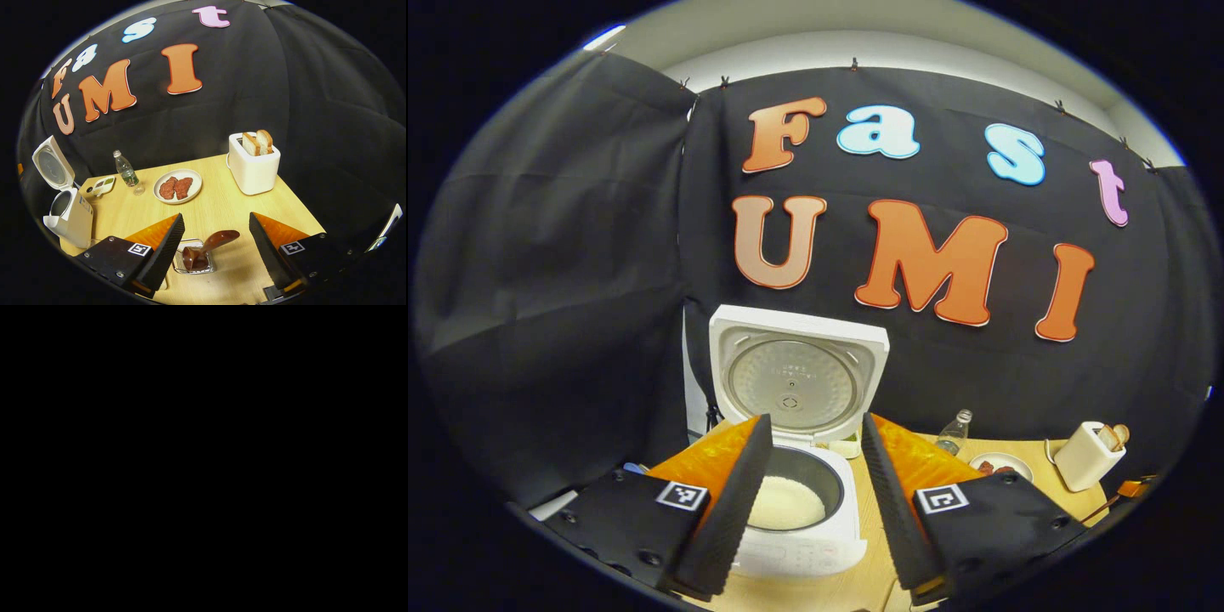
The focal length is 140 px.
> closest to cam between the white toaster at pixel (252, 167) and the small dish at pixel (103, 184)?
white toaster
> What distance is the wooden table at pixel (222, 203) from the camera at? Use centimetres. No need to be exact. Just the number.
40
> What's the camera depth reading for the spot at pixel (308, 84)? Use centimetres. No need to be exact. Just the number.
43
> How far does the camera sit from the spot at pixel (257, 101)? Use centimetres. No need to be exact. Just the number.
61
> Please verify whether the lens is less than 100 cm from the spot at pixel (147, 120).
yes
> Can you tell if the spot at pixel (250, 160) is more than 25 cm away from the camera?
yes
